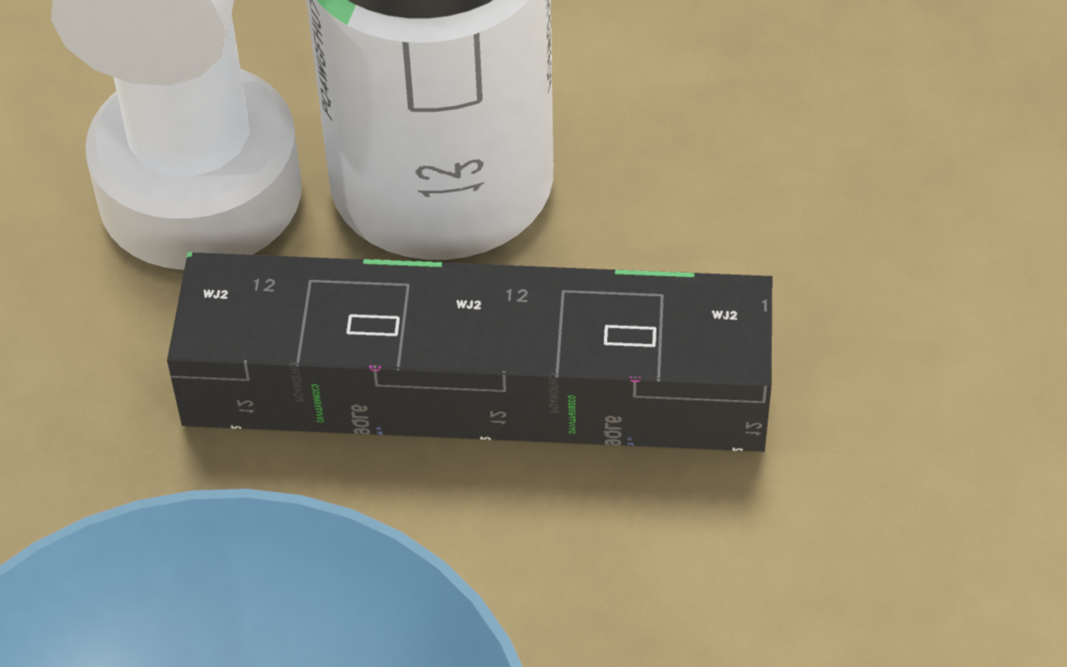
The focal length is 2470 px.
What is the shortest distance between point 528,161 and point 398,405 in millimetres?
96

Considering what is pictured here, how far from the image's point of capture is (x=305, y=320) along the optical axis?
77.8 cm

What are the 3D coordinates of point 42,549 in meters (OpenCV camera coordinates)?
(-0.140, 0.062, 0.703)

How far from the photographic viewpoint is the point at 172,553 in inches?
28.41

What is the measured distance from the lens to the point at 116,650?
0.72 meters

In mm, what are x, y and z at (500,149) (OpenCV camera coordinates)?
(-11, -59, 798)

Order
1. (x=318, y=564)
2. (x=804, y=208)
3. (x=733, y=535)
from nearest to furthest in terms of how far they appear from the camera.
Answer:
(x=318, y=564) < (x=733, y=535) < (x=804, y=208)

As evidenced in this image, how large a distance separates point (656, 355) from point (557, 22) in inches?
7.37

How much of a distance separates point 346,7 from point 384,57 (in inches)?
0.74

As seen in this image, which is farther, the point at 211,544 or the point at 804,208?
the point at 804,208

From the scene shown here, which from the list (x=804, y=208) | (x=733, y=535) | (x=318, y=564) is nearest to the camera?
(x=318, y=564)

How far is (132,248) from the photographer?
835 mm

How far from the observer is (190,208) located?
81.2cm

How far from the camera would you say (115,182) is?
818 mm

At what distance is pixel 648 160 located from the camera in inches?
34.07

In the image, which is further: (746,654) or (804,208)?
(804,208)

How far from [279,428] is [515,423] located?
0.253ft

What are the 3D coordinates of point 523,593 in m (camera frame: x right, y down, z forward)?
(-0.003, 0.080, 0.759)

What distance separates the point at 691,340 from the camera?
0.77 meters

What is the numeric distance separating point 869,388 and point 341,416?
0.17m

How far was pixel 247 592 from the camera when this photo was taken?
72.8 cm

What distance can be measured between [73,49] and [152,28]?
0.03 m

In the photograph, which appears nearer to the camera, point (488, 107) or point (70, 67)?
point (488, 107)
